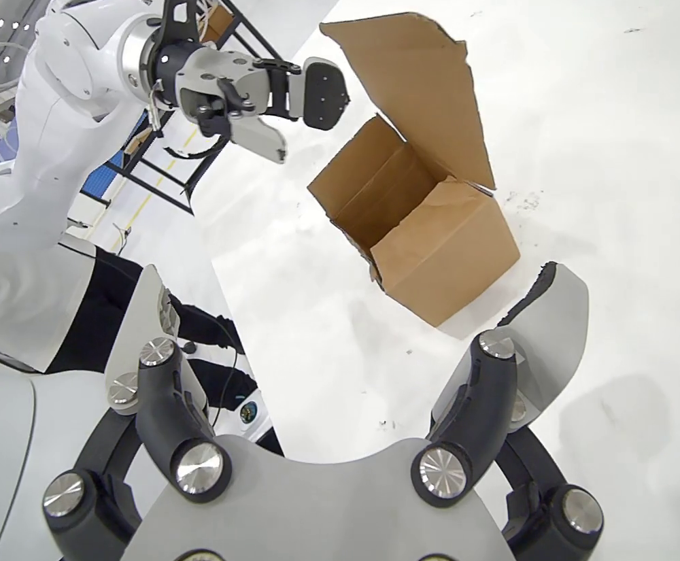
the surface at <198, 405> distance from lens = 8 cm.
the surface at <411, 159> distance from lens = 22 cm.
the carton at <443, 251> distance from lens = 18 cm.
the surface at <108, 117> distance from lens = 31 cm.
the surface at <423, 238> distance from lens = 19 cm.
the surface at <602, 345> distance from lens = 18 cm.
